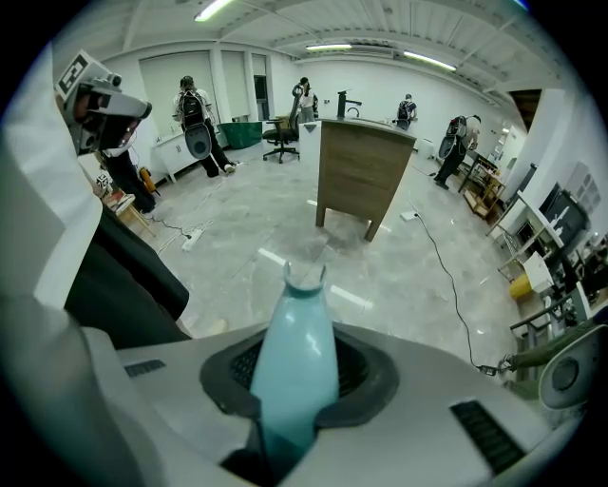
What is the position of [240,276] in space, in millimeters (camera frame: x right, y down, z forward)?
(-409, 168, 877)

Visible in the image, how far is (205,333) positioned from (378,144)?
4.413 feet

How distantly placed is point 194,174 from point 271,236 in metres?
2.27

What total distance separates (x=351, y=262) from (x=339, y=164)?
0.61 metres

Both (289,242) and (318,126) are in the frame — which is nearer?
(289,242)

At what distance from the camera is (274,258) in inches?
37.78

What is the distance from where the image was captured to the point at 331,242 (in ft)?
3.42

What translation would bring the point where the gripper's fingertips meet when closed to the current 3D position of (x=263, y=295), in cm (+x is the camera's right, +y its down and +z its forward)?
(-23.0, 21.1, 69.9)

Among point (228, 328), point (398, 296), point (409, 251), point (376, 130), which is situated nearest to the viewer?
point (376, 130)

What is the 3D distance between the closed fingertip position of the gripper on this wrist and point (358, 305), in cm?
77.7

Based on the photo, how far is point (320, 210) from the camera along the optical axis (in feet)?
3.32

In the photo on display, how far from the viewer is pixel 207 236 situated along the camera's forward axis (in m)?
1.09

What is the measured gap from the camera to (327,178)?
31.51 inches

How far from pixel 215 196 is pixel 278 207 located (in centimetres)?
86.0

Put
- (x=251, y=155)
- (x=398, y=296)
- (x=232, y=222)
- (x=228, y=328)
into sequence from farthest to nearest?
(x=251, y=155)
(x=232, y=222)
(x=398, y=296)
(x=228, y=328)

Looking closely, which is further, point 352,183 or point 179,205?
point 179,205

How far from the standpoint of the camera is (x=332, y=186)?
2.729 ft

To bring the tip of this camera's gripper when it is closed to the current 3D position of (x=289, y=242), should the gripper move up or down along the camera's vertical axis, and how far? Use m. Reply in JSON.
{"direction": "up", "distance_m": 0.114}

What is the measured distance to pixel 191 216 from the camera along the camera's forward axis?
1.26 metres

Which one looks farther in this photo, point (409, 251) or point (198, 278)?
point (409, 251)

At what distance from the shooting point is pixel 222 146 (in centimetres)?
269.4

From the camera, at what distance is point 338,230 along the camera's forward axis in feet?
3.66

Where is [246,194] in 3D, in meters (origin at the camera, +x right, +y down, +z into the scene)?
(-0.632, -0.617, 1.458)

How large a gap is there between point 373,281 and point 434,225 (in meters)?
1.07

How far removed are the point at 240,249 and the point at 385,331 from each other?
1074 mm

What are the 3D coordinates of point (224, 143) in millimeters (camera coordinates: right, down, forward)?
(-1883, -2553, 2679)

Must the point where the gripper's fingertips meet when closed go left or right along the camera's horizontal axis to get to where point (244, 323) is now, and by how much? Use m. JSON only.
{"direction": "left", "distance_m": 0.317}
